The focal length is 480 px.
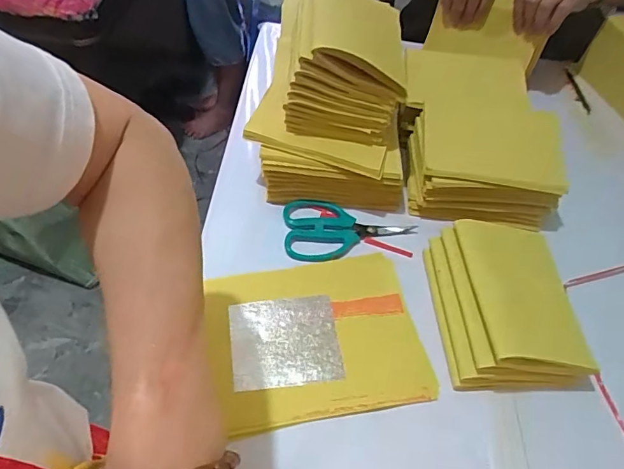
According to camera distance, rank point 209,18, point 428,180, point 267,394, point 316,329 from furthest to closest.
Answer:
1. point 209,18
2. point 428,180
3. point 316,329
4. point 267,394

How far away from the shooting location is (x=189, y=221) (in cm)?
26.8

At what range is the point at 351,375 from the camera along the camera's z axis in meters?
0.447

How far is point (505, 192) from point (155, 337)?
0.453 metres

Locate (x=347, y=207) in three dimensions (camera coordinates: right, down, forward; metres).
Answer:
(0.044, -0.033, 0.580)

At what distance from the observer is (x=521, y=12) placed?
0.717 meters

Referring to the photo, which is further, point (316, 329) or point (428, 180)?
point (428, 180)

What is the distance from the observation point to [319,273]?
0.512 m

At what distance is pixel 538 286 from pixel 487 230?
7.7cm

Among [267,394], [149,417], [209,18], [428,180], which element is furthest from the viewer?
[209,18]

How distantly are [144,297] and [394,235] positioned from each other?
1.232 feet

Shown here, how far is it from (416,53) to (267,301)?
449 mm

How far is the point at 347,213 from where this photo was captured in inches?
22.57

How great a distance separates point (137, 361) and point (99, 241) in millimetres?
74

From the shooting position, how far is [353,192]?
0.568 meters

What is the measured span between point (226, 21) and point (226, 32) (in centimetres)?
6.0

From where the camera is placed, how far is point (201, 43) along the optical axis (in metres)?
1.778

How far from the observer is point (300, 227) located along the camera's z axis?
549 mm

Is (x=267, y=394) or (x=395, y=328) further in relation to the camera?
(x=395, y=328)

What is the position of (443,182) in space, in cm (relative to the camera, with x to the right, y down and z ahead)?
(15.2, -6.0, 55.0)

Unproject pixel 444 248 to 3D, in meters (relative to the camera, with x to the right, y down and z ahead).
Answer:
(0.147, 0.015, 0.526)

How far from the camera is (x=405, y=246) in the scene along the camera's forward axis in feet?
1.837

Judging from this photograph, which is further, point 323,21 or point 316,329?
point 323,21
